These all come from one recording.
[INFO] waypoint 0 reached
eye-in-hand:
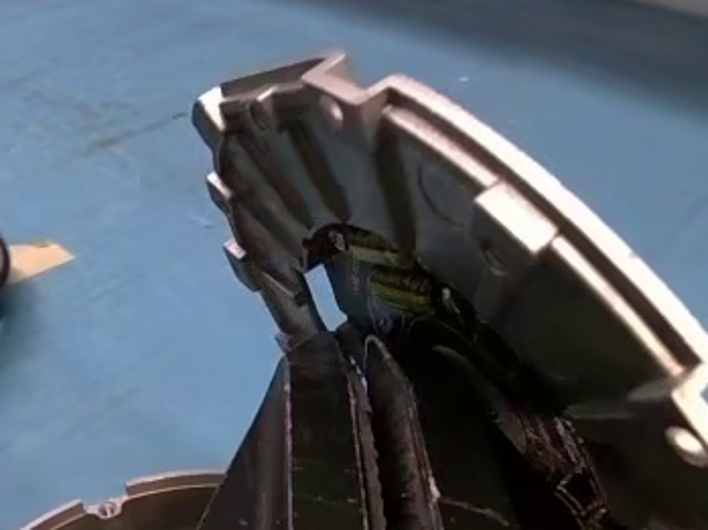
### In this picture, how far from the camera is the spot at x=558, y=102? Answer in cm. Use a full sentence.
The z-distance from the camera to the spot at x=558, y=102 is 40.4 cm.

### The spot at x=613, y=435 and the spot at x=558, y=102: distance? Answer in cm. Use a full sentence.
The estimated distance from the spot at x=558, y=102 to the spot at x=613, y=435 is 35.9 cm.

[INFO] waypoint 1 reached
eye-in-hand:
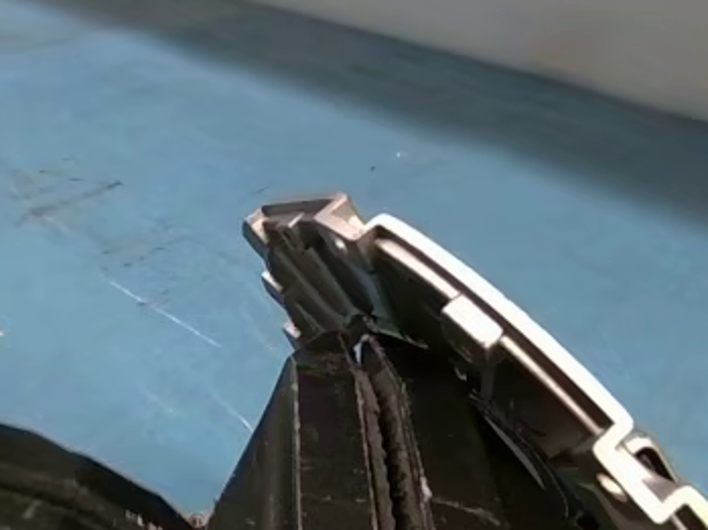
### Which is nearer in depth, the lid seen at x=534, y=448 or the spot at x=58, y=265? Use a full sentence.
Between the lid seen at x=534, y=448 and the spot at x=58, y=265, the lens is nearest to the lid seen at x=534, y=448.

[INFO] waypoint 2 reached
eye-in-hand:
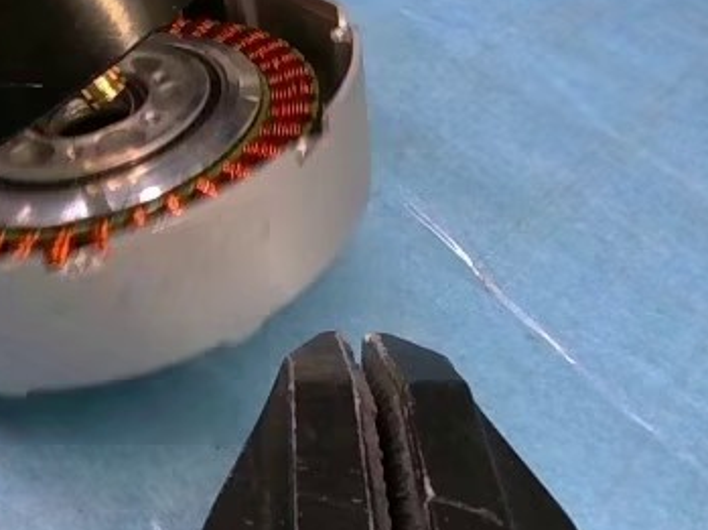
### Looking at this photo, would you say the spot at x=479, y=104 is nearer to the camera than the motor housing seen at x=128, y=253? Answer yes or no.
No

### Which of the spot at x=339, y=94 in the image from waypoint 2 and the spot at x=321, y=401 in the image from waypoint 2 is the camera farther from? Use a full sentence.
Out of the spot at x=339, y=94 in the image from waypoint 2 and the spot at x=321, y=401 in the image from waypoint 2, the one further from the camera is the spot at x=339, y=94 in the image from waypoint 2.

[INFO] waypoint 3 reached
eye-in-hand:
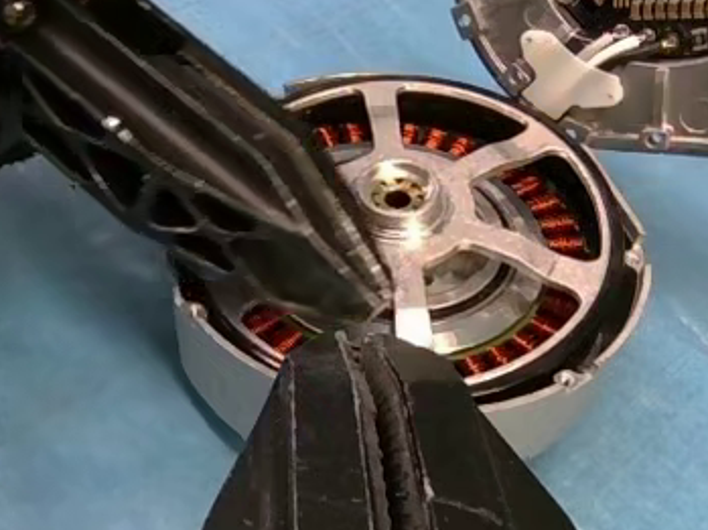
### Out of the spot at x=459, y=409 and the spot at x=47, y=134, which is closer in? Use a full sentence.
Comparing the spot at x=459, y=409 with the spot at x=47, y=134, the nearer to the camera is the spot at x=459, y=409.

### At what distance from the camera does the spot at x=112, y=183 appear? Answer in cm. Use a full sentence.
From the viewpoint of this photo, the spot at x=112, y=183 is 12.8 cm away.

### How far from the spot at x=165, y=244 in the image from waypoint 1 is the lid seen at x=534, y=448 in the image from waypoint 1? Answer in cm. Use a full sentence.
The actual distance between the lid seen at x=534, y=448 in the image from waypoint 1 and the spot at x=165, y=244 in the image from waypoint 1 is close to 24.7 cm.

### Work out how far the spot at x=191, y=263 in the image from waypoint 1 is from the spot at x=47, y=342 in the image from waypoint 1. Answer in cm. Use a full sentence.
The distance from the spot at x=191, y=263 in the image from waypoint 1 to the spot at x=47, y=342 in the image from waypoint 1 is 7.0 cm.

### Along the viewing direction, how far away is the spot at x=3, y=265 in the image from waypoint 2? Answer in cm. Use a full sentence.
In camera coordinates, the spot at x=3, y=265 in the image from waypoint 2 has a depth of 11.4 cm.

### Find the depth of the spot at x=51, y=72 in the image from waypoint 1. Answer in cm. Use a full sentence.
The z-distance from the camera to the spot at x=51, y=72 in the image from waypoint 1 is 47.0 cm.

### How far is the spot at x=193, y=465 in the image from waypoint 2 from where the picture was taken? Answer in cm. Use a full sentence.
The depth of the spot at x=193, y=465 in the image from waypoint 2 is 14.0 cm.

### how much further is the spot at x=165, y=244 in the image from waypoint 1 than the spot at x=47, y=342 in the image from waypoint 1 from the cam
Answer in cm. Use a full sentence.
The camera's distance to the spot at x=165, y=244 in the image from waypoint 1 is greater than its distance to the spot at x=47, y=342 in the image from waypoint 1 by 6.5 cm.

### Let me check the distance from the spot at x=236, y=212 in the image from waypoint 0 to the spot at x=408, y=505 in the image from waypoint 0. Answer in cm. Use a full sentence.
Taking depth into account, the spot at x=236, y=212 in the image from waypoint 0 and the spot at x=408, y=505 in the image from waypoint 0 are 4.3 cm apart.

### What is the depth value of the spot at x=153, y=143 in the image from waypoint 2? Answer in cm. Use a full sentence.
The camera sees the spot at x=153, y=143 in the image from waypoint 2 at a depth of 12.9 cm.

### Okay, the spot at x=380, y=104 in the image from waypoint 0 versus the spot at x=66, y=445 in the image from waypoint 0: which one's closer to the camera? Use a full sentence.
For the spot at x=380, y=104 in the image from waypoint 0 versus the spot at x=66, y=445 in the image from waypoint 0, closer to the camera is the spot at x=380, y=104 in the image from waypoint 0.

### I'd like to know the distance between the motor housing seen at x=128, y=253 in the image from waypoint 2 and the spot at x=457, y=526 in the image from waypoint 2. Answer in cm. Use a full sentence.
A string stretched from the motor housing seen at x=128, y=253 in the image from waypoint 2 to the spot at x=457, y=526 in the image from waypoint 2 would measure 7.1 cm.

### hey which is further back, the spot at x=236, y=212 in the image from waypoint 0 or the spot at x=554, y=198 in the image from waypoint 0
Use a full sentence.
Measured from the camera, the farther of the spot at x=236, y=212 in the image from waypoint 0 and the spot at x=554, y=198 in the image from waypoint 0 is the spot at x=236, y=212 in the image from waypoint 0.

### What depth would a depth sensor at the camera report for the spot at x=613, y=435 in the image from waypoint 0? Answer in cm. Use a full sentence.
From the lens, the spot at x=613, y=435 in the image from waypoint 0 is about 6.6 cm away.

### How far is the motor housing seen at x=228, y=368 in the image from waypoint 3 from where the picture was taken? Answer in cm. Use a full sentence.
Seen from the camera, the motor housing seen at x=228, y=368 in the image from waypoint 3 lies at a depth of 14.4 cm.

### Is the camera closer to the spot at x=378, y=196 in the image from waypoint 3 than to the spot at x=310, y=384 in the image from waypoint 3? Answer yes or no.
No

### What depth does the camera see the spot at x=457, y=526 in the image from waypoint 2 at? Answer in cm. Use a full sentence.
From the lens, the spot at x=457, y=526 in the image from waypoint 2 is about 6.5 cm away.

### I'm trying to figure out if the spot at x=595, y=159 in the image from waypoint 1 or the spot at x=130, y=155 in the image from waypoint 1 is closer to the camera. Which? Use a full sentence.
When the spot at x=595, y=159 in the image from waypoint 1 and the spot at x=130, y=155 in the image from waypoint 1 are compared by distance to the camera, the closer is the spot at x=130, y=155 in the image from waypoint 1.

